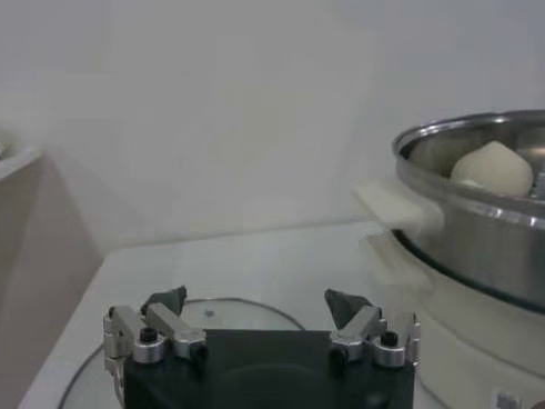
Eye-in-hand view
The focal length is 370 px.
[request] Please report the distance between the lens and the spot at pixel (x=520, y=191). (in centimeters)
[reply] ~38.5cm
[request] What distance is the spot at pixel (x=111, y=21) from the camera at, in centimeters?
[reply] ~52.1cm
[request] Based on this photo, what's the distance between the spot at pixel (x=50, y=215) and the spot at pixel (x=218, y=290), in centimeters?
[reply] ~35.5cm
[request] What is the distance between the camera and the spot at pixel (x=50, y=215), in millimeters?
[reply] ~628mm
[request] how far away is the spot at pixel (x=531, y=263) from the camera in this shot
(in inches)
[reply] ~9.3in
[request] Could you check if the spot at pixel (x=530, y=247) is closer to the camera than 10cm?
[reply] No
